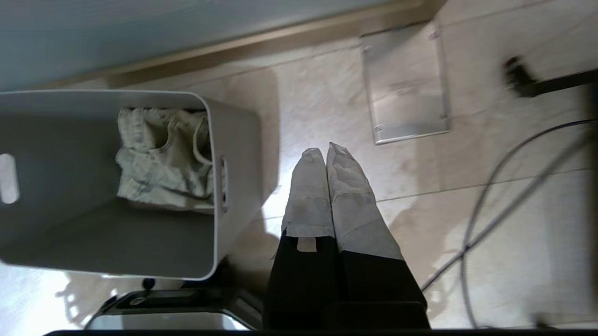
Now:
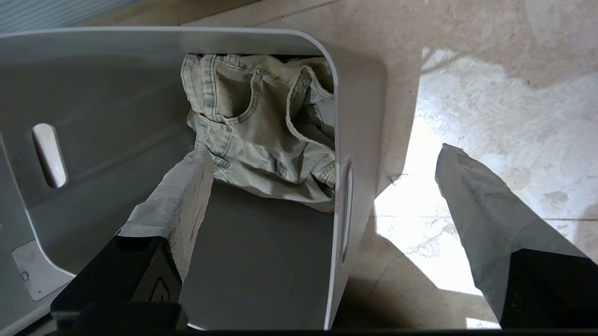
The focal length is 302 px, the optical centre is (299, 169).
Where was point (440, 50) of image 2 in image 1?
[289, 105]
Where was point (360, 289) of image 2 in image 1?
[261, 280]
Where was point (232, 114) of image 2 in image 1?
[155, 146]
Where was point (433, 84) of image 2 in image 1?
[288, 126]
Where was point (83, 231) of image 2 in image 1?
[27, 240]
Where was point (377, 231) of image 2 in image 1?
[267, 230]
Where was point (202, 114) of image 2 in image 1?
[132, 148]
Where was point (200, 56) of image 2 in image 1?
[131, 109]
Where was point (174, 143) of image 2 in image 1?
[104, 176]
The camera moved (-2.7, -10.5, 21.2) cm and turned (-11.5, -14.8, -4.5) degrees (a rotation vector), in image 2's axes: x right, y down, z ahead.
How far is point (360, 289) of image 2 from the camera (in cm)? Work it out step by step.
In image 1: (261, 280)
Lens distortion: small
With the camera's turn undone = (261, 280) rotated by (11.5, 14.8, 4.5) degrees = (334, 215)
Disparity in y = 215 - 289 = -74 px
Pixels from centre = 215 - 169 = 46 px
Depth = (focal length × move down - pixels from centre × move ahead) / disparity = (302 × (-10.5) - 46 × 21.2) / (-74) = (-3171 - 975.2) / (-74) = -4146.2 / (-74) = 56.0 cm
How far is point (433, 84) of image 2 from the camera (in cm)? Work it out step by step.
In image 1: (288, 126)
Lens distortion: small
With the camera's turn undone = (288, 126) rotated by (11.5, 14.8, 4.5) degrees = (375, 62)
Disparity in x = 375 - 433 = -58 px
Pixels from centre = 375 - 299 = 76 px
Depth = (focal length × move right - pixels from centre × move ahead) / disparity = (302 × (-2.7) - 76 × 21.2) / (-58) = (-815.4 - 1611.2) / (-58) = -2426.6 / (-58) = 41.8 cm
